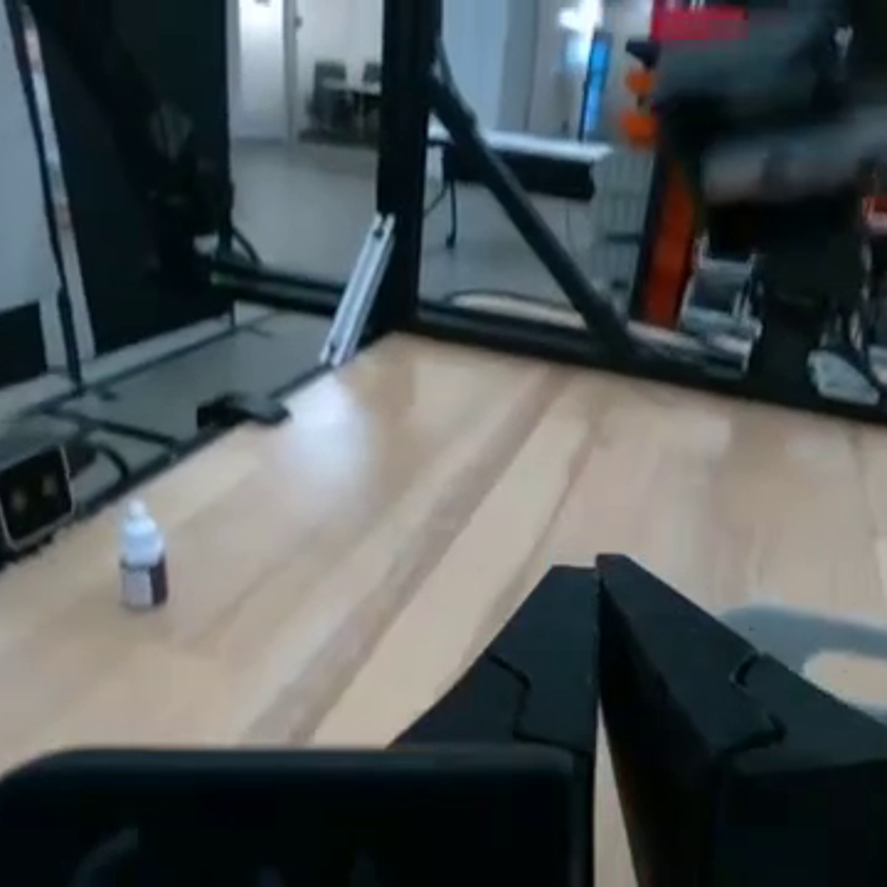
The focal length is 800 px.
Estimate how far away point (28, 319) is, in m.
2.429
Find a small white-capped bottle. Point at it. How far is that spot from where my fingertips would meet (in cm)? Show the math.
Where the fingertips would meet: at (594, 585), depth ≈ 10.9 cm
Small white-capped bottle: at (144, 558), depth ≈ 34.9 cm
Forward = object depth - fingertip depth = 34.9 - 10.9 = 24.0 cm
Right of the fingertips ≈ -17.4 cm
Down from the fingertips ≈ 2.9 cm
Distance = √(forward² + right² + down²) = √(24.0² + (-17.4)² + 2.9²) = 29.8 cm
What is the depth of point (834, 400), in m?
0.678
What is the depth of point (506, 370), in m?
0.703
